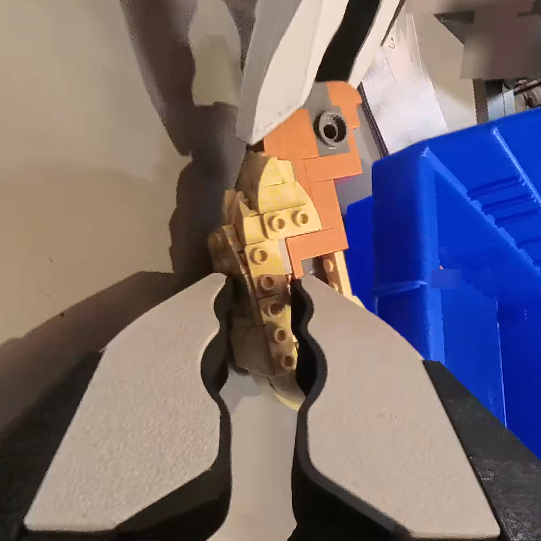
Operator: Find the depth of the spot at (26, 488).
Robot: 6.4 cm
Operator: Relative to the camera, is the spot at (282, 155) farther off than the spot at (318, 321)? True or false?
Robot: True
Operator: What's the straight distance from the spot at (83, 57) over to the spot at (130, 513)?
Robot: 13.2 cm
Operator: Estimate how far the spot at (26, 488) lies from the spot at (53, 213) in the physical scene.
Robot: 8.1 cm
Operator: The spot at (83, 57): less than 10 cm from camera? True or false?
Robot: False
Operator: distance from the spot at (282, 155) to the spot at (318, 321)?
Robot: 6.6 cm
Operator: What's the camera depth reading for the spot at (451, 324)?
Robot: 33.3 cm
